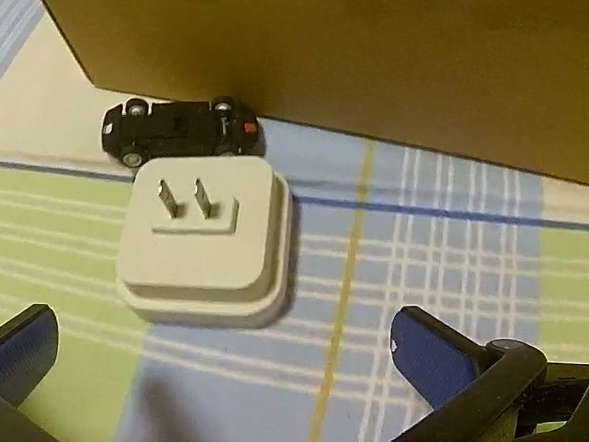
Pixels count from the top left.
For it to be horizontally centred in the picture, the small black toy car would have to travel to the right.
In image terms, the vertical direction the small black toy car must move to reach the white plug adapter is down.
